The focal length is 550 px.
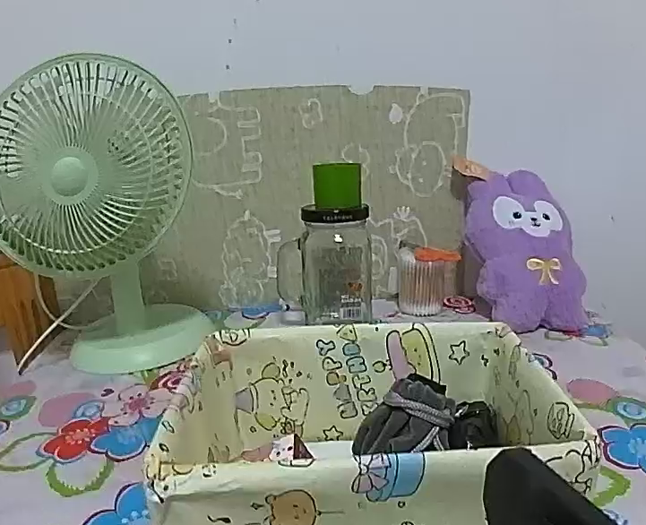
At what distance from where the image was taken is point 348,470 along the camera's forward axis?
0.646ft

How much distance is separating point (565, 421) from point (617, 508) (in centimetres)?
12.2

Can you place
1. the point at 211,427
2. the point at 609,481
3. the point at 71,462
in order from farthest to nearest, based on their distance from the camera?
the point at 71,462 → the point at 609,481 → the point at 211,427

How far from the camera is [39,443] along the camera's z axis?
16.19 inches

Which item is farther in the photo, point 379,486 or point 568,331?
point 568,331

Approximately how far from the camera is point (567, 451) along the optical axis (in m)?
0.201

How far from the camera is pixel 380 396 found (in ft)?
1.145

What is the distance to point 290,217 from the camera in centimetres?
71.2

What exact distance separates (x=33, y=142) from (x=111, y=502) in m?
0.319

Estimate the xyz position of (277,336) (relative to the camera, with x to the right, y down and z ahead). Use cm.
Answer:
(-2.9, 4.6, 34.3)

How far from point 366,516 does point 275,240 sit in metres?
0.535

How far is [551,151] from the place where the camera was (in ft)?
2.331

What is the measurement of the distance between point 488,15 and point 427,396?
58.0 cm

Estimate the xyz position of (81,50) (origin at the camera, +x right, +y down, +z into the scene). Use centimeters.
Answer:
(-31.0, -29.5, 64.0)

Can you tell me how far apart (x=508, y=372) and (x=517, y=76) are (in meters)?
0.513

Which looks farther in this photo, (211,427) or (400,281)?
(400,281)

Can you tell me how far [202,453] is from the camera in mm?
265

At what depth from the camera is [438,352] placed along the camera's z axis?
345 mm

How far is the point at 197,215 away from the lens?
0.704 metres

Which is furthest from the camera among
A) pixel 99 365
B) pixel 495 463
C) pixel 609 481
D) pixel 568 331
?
pixel 568 331

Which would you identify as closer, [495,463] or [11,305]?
[495,463]

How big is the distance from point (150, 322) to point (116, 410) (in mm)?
176

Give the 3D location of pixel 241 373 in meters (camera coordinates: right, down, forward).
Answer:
(-0.053, 0.070, 0.347)
